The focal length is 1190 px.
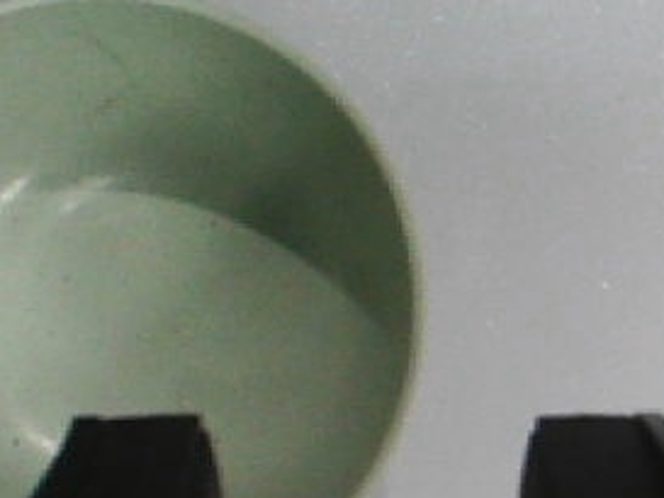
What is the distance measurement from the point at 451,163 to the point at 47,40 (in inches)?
4.11

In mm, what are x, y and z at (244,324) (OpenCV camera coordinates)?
(-21, 18, 289)

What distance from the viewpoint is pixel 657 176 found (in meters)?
0.299

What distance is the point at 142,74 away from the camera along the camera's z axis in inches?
10.48

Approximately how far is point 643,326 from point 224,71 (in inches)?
4.79

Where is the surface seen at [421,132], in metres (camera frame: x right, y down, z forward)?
(0.023, -0.030, 0.301)

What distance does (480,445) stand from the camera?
0.964ft

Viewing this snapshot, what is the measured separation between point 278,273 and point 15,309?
63mm

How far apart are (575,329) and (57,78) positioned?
13.7 centimetres

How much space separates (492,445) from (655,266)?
0.060 metres

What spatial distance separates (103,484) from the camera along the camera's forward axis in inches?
3.94

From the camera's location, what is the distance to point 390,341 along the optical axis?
24.3cm

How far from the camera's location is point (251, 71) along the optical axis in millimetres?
249

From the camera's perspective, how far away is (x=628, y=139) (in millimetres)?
300

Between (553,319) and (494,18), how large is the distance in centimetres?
7.8

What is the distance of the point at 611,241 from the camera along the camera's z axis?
11.71 inches

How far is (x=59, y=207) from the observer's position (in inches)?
11.42

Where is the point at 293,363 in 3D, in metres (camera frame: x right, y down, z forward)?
(-0.009, 0.027, 0.283)
